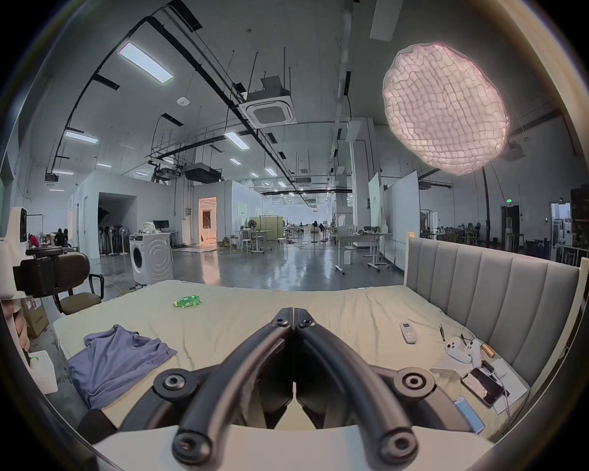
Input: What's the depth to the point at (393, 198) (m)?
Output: 3.44m
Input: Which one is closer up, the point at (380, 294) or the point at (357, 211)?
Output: the point at (380, 294)
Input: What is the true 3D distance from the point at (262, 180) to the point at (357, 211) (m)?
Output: 4.69m
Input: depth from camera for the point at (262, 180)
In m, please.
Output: 8.02m
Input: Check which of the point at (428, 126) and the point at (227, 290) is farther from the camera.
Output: the point at (227, 290)
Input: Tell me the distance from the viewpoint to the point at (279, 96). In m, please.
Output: 2.58m
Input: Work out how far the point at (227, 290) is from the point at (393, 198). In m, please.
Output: 3.73m
